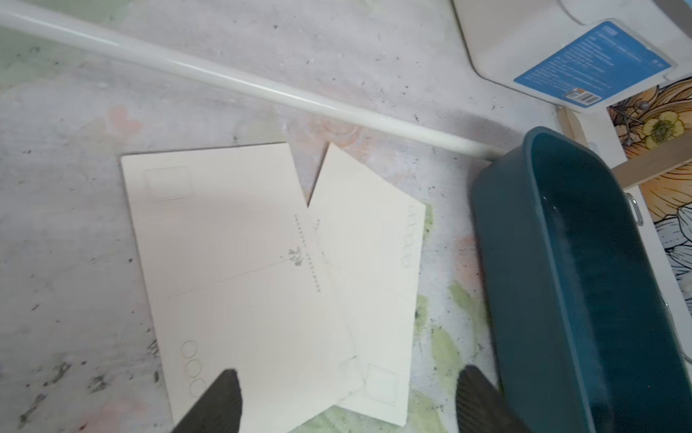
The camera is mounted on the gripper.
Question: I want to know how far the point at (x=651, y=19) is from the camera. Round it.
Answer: 32 cm or so.

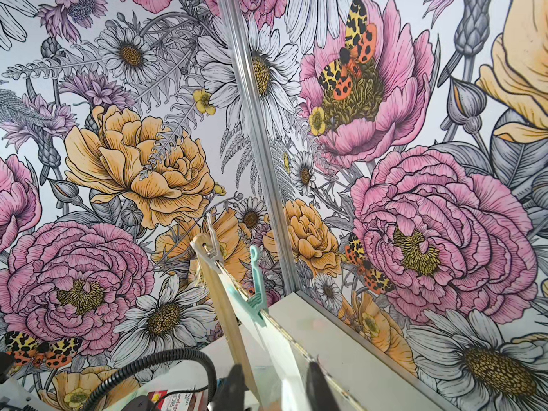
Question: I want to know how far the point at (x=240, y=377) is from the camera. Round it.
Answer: 9 cm or so.

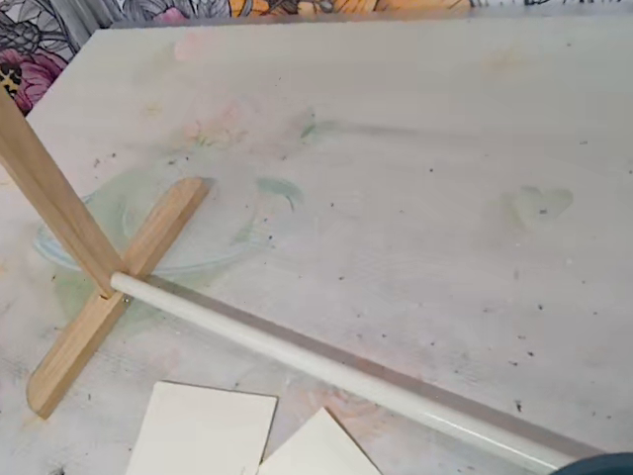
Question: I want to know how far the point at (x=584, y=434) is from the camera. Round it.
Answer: 36 cm or so.

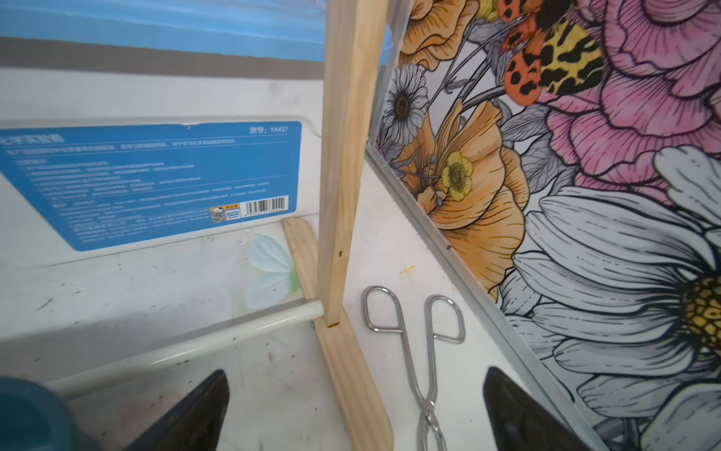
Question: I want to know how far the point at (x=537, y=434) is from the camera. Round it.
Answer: 7 cm or so.

